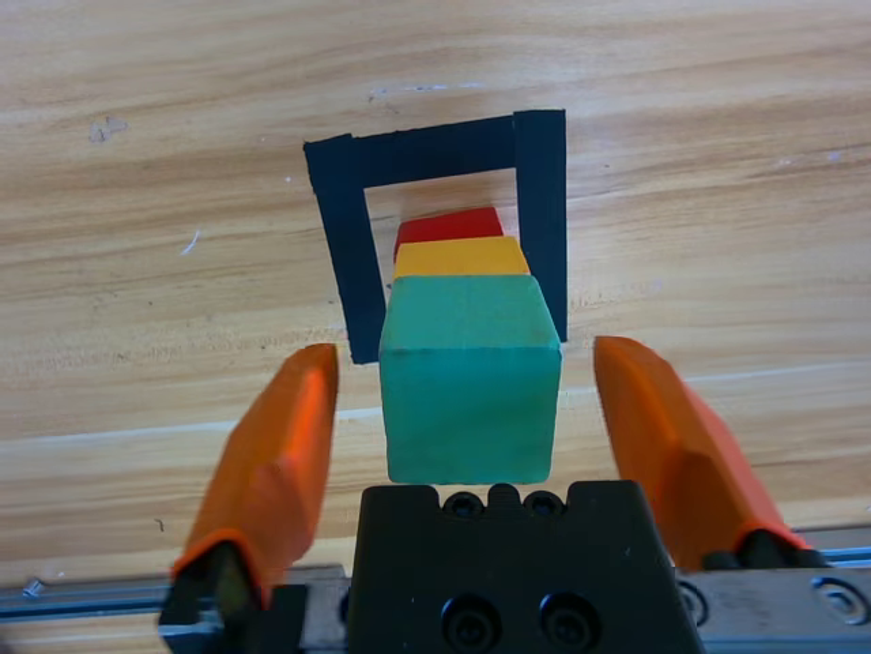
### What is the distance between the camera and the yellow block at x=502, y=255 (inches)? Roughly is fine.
6 inches

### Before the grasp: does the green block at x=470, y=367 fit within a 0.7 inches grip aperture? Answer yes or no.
no

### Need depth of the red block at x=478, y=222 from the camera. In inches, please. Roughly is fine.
8 inches

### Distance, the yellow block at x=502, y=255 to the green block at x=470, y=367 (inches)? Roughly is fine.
2 inches

